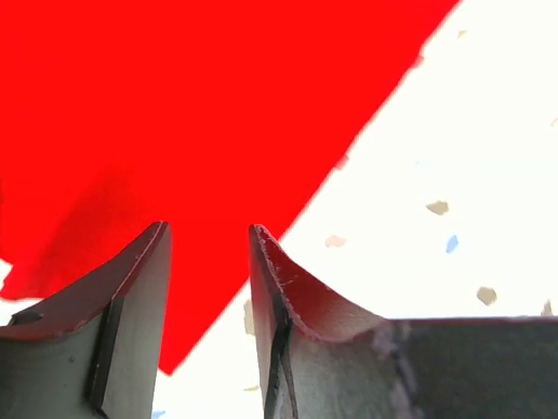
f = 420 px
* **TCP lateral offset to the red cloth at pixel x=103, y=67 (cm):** left 5.2
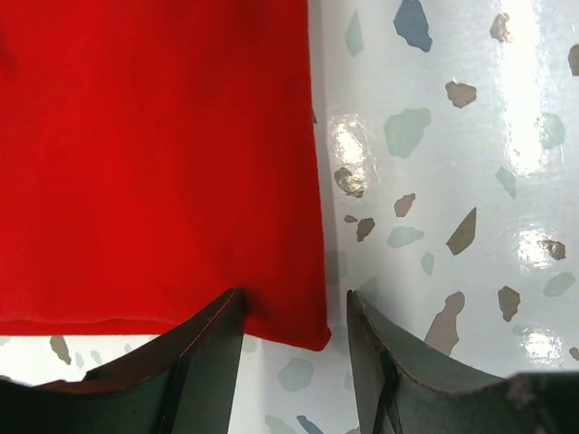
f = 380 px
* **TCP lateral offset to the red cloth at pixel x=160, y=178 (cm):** left 5.7
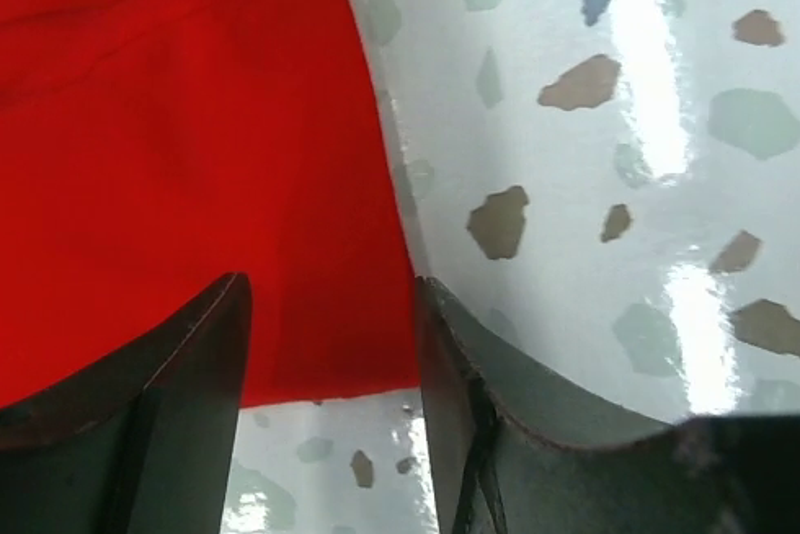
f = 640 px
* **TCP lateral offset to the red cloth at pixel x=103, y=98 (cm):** left 6.8
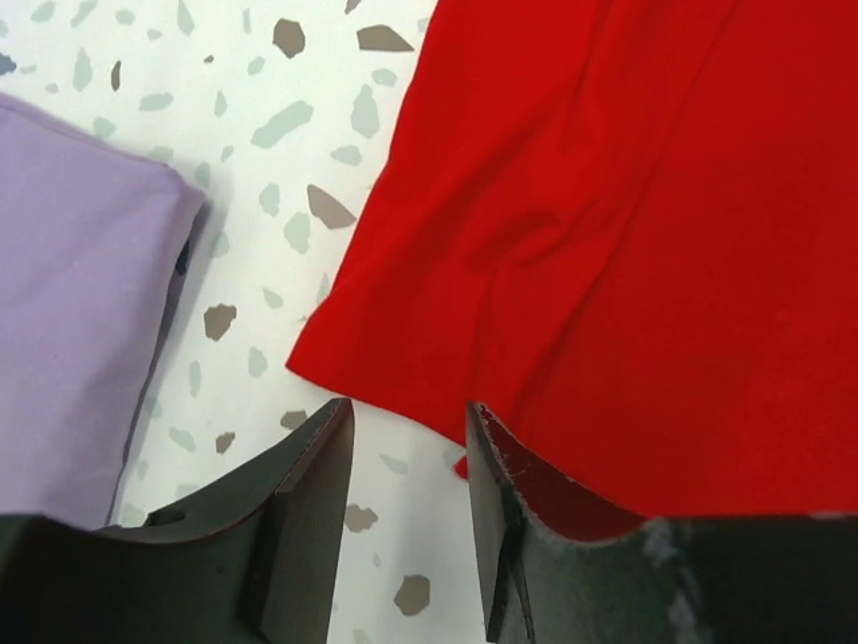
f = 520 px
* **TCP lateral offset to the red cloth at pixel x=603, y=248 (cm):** right 6.9
